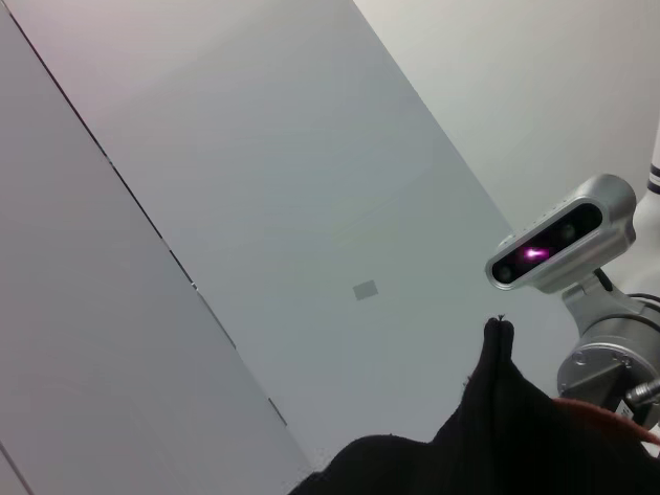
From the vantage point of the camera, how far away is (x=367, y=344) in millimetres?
847

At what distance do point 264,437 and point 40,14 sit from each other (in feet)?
2.135

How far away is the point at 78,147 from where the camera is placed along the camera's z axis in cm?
83.1

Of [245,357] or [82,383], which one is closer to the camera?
[82,383]

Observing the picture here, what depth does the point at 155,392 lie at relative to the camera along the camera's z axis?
0.693 meters

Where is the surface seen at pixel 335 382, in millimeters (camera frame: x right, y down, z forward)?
(8, 181, 854)

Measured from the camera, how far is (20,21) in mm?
887

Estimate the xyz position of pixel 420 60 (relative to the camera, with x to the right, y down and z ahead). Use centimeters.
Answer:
(11.5, -23.8, 81.5)

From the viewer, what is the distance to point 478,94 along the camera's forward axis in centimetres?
80.6

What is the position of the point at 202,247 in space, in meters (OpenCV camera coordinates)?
(-0.174, 0.000, 0.870)

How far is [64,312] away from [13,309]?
5.8 cm

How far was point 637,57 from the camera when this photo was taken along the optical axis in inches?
30.17

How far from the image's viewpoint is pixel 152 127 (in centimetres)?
87.0

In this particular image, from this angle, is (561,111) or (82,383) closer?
(82,383)

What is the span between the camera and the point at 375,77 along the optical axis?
2.706ft

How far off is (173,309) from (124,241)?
10.5cm

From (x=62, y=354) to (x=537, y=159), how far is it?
0.587m

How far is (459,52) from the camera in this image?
805 millimetres

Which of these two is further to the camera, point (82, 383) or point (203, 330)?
point (203, 330)

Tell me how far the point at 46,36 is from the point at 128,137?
0.595 feet

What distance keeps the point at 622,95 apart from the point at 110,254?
641 mm
